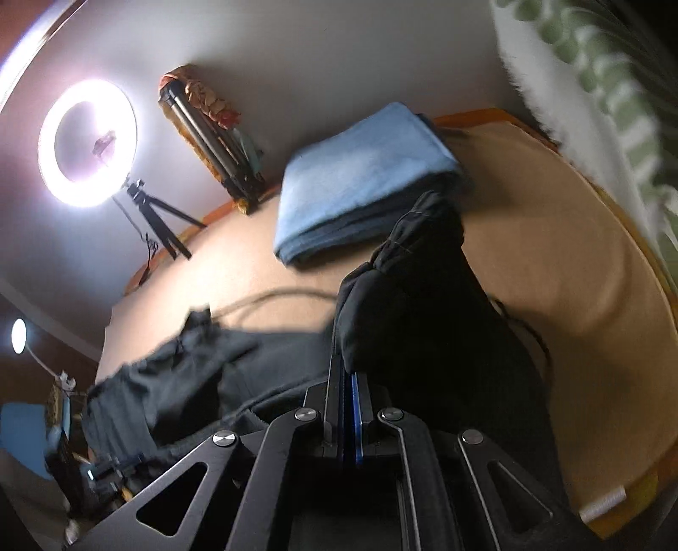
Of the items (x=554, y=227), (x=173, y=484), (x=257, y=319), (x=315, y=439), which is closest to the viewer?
(x=173, y=484)

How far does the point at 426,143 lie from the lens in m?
0.29

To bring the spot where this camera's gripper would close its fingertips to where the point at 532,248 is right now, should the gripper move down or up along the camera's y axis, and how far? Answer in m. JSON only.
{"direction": "up", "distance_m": 0.078}

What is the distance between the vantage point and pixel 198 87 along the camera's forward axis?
30.4 cm

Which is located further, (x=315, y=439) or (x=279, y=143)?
(x=279, y=143)

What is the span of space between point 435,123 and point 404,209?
30.5 cm

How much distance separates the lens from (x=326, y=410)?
83mm

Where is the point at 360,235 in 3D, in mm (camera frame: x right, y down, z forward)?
(24, -61, 293)

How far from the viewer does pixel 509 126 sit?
0.33 meters

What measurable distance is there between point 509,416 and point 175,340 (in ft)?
1.27

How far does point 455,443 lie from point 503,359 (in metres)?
0.11

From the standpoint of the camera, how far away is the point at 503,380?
142mm

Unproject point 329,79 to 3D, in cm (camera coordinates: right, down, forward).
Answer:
(-1.8, -38.6, 36.8)

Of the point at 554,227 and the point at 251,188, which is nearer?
the point at 554,227

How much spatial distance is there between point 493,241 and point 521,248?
0.03m

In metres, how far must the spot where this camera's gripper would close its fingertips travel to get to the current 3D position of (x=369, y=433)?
0.06

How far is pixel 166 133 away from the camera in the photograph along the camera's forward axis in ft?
1.18

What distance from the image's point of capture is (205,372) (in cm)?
24.9

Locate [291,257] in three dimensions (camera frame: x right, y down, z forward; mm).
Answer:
(-59, -37, 312)

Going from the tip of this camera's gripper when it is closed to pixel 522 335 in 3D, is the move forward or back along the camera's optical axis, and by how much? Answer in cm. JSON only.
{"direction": "forward", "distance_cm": 5.1}

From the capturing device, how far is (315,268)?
0.31 m

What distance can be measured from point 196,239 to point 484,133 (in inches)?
24.27

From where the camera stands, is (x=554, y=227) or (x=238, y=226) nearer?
(x=554, y=227)

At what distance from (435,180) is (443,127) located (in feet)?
0.83

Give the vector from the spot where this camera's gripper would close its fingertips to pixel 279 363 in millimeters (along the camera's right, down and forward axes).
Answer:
(-55, 30, 93)

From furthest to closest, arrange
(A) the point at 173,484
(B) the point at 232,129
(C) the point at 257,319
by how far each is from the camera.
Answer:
(B) the point at 232,129
(C) the point at 257,319
(A) the point at 173,484

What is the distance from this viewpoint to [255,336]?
0.889ft
